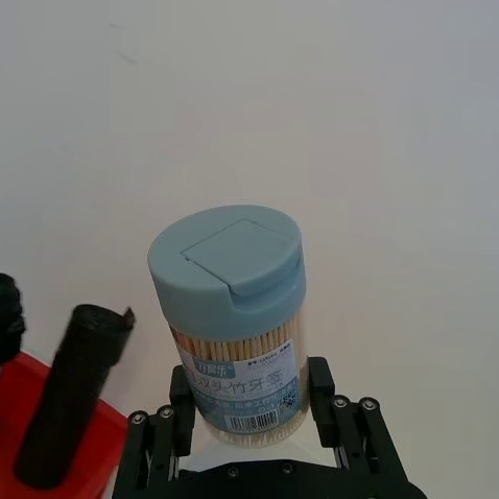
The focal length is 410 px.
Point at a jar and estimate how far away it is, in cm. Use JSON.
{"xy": [226, 264], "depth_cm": 10.7}
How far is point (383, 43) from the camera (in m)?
0.329
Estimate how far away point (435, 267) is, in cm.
34.8
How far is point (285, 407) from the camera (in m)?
0.134
